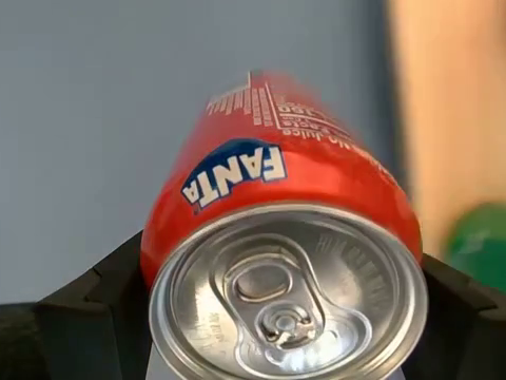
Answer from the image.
Along the viewing direction, how far away is the can at pixel (283, 252)? No need to be exact. Answer in a sentence.

The distance from the camera to the can at pixel (283, 252) is 67mm.

